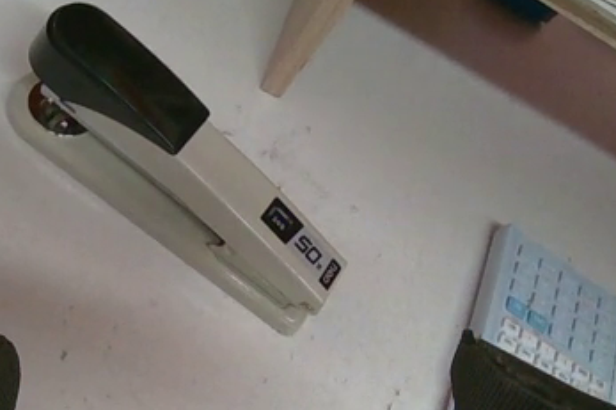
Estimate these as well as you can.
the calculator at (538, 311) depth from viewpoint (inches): 13.1
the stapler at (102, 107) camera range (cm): 24.8
